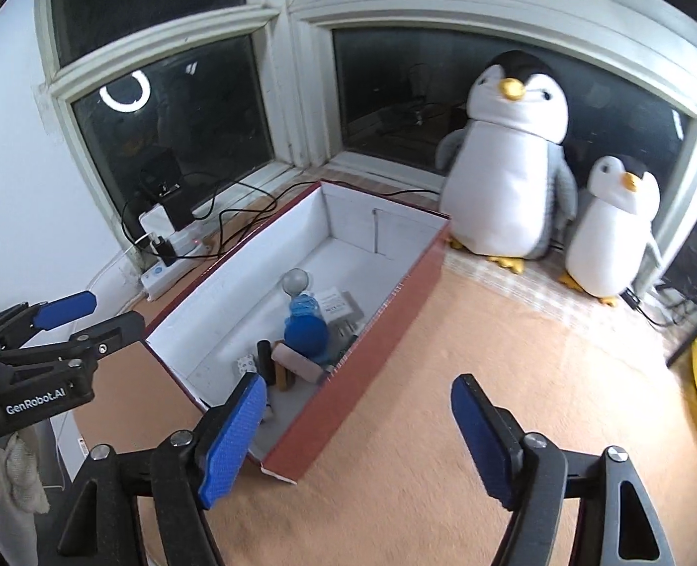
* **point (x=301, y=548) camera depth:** 20.0 centimeters
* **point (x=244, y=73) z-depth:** 47.7 centimeters
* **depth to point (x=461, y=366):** 31.7 centimeters
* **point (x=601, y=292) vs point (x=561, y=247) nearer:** point (x=601, y=292)
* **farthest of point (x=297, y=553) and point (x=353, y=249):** point (x=353, y=249)
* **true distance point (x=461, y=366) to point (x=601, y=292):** 25.7 centimeters
